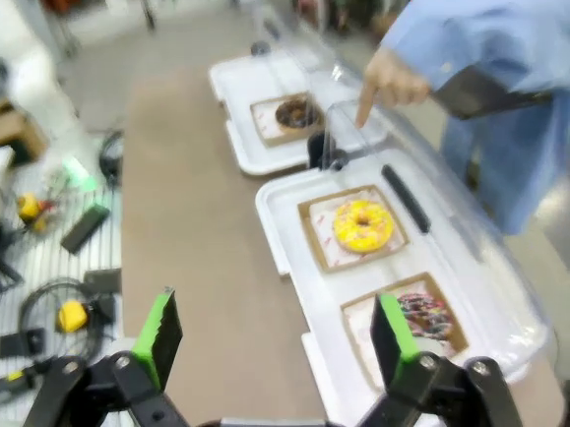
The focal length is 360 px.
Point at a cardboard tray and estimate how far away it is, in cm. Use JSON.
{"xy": [304, 208], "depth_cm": 58.2}
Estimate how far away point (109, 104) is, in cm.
257.2
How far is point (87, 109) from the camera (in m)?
2.60
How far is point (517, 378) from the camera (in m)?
0.36
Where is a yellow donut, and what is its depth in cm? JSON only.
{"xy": [363, 224], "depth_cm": 53.9}
